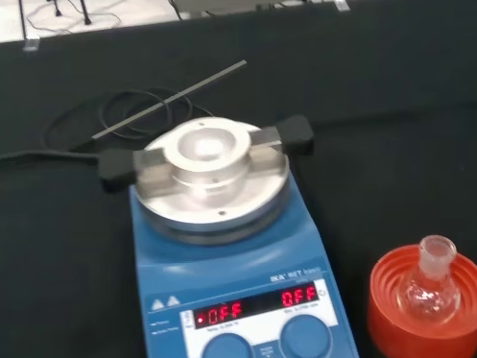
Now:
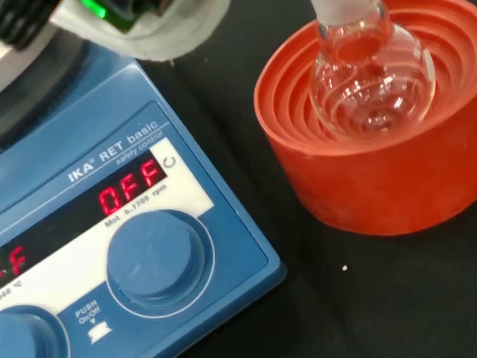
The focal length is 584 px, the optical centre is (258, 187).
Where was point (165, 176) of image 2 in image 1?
[318, 299]
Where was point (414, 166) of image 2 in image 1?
[435, 348]
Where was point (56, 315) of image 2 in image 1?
[251, 346]
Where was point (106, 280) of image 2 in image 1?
[278, 339]
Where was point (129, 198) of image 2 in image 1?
[297, 302]
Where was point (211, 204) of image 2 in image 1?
[336, 323]
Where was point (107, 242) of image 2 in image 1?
[284, 321]
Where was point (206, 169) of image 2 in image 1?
[339, 304]
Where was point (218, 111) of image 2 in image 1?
[333, 252]
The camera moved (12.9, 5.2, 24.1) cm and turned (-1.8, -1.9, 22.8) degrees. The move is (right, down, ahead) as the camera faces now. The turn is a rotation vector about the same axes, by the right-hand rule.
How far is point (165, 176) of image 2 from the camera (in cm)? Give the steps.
Match in image 1: (318, 299)
Lens distortion: small
Corrected for the turn = (318, 299) rotated by (1.8, 1.9, -22.8) degrees = (372, 245)
Shift in x = 372 - 165 = 207 px
Pixels from centre = 372 - 258 = 114 px
Depth = (focal length × move right - pixels from centre × move ahead) / shift = (584 × 12.9 - 114 × 24.1) / 207 = (7533.6 - 2747.4) / 207 = 4786.2 / 207 = 23.1 cm
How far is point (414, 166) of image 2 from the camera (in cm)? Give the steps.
Match in image 1: (435, 348)
Lens distortion: small
Corrected for the turn = (435, 348) rotated by (1.8, 1.9, -22.8) degrees = (500, 246)
Shift in x = 500 - 414 = 86 px
Pixels from centre = 500 - 258 = 242 px
Depth = (focal length × move right - pixels from centre × move ahead) / shift = (584 × 12.9 - 242 × 24.1) / 86 = (7533.6 - 5832.2) / 86 = 1701.4 / 86 = 19.8 cm
